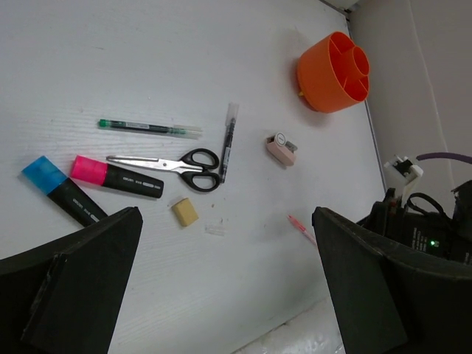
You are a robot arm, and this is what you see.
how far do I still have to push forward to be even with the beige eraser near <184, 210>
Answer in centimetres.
12.8 cm.

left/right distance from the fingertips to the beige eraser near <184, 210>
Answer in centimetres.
Left 6.4 cm.

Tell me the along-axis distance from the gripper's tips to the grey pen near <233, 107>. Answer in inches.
12.6 in.

